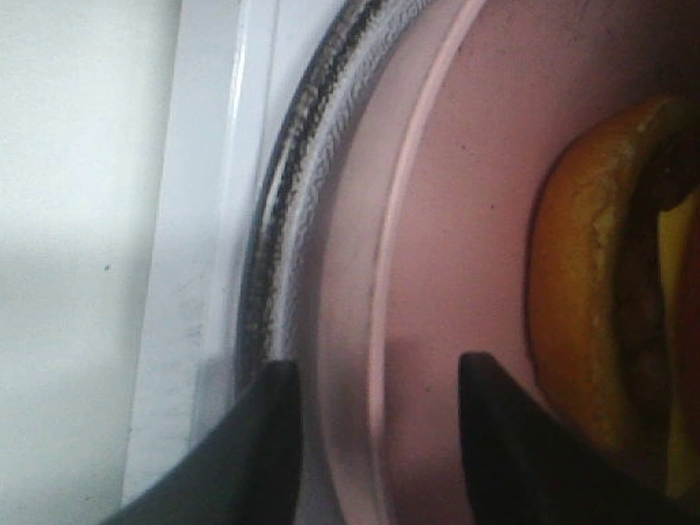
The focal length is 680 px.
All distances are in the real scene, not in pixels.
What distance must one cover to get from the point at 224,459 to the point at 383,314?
3.6cm

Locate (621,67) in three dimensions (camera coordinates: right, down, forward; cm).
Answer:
(7.6, -5.4, 18.5)

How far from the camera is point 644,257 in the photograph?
152mm

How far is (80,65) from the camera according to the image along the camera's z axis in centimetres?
16.1

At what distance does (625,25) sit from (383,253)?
0.386ft

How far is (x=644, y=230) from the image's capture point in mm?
153

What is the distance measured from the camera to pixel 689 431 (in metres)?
0.153

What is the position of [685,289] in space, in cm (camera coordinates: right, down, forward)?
(7.1, 0.6, 14.3)

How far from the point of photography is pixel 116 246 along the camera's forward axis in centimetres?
17.3

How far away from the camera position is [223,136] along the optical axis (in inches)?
5.13

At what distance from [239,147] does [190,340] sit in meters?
0.039

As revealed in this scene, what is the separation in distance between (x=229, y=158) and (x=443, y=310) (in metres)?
0.065

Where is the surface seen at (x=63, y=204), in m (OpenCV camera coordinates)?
(-0.068, -0.014, 0.165)

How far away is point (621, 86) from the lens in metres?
0.187

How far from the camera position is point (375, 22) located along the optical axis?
135 millimetres

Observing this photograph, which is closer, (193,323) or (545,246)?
(193,323)

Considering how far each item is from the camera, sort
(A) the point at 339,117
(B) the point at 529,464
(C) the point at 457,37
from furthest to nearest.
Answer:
(A) the point at 339,117 → (C) the point at 457,37 → (B) the point at 529,464

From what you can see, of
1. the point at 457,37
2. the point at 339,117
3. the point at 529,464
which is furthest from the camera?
the point at 339,117

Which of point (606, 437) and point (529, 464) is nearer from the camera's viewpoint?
point (529, 464)

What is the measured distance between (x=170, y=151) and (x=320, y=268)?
45 millimetres

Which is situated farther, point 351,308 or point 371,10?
point 371,10

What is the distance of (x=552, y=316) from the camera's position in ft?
0.557

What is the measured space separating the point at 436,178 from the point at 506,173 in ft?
0.077
